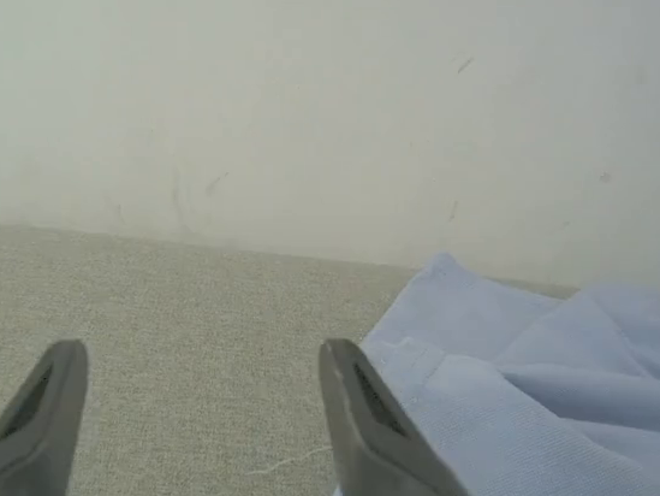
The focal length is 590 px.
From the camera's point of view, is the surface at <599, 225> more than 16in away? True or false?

true

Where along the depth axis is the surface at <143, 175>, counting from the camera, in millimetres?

545

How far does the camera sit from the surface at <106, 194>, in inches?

21.7

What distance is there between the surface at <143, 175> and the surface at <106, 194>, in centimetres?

4.3

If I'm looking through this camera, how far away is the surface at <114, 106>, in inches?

20.1

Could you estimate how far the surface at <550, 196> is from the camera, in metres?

0.591

